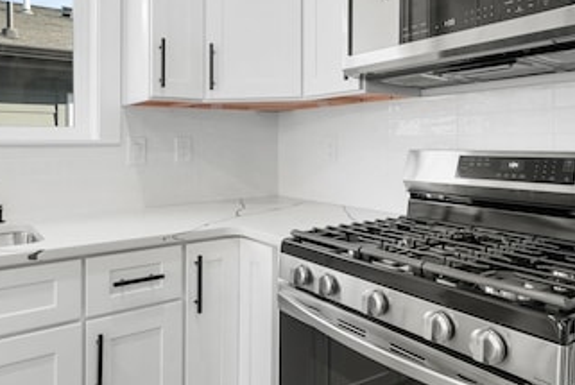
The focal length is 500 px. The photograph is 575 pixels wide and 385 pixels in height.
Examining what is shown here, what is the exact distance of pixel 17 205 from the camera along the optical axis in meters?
1.94

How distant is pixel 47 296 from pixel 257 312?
0.68 metres

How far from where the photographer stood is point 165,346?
1.72 meters

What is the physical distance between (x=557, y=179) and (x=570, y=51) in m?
0.41

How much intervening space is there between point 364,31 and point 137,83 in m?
0.97

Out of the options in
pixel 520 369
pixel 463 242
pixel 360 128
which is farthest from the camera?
pixel 360 128

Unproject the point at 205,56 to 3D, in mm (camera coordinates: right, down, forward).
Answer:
(-346, -568, 2034)

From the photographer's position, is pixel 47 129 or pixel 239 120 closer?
pixel 47 129

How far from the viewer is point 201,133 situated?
2416 mm

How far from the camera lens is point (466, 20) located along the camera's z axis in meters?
1.34

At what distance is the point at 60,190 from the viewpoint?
80.3 inches

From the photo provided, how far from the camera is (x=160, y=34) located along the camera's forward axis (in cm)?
193

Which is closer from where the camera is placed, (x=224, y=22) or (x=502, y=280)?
(x=502, y=280)

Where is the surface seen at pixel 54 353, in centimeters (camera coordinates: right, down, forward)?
(-69, 47, 149)

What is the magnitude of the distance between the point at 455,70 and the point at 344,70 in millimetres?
357

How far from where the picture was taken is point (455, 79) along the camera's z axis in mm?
1744

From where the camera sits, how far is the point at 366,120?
2.20 m

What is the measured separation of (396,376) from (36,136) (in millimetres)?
1661

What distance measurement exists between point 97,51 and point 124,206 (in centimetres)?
69

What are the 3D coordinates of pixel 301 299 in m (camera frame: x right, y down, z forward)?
(0.04, 0.31, 1.49)

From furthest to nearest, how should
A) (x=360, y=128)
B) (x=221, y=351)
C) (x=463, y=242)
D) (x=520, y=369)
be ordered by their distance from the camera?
(x=360, y=128) → (x=221, y=351) → (x=463, y=242) → (x=520, y=369)

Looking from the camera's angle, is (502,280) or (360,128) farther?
(360,128)

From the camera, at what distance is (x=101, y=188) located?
7.05ft
